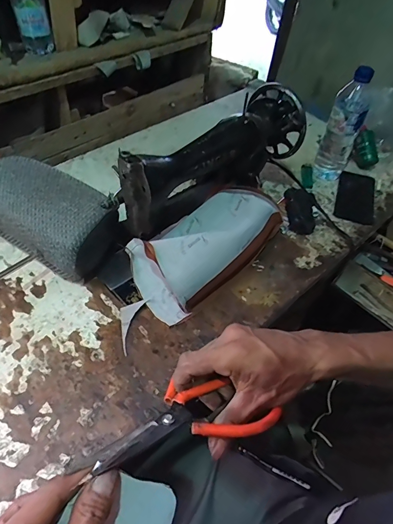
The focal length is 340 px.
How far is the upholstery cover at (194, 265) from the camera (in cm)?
58.6
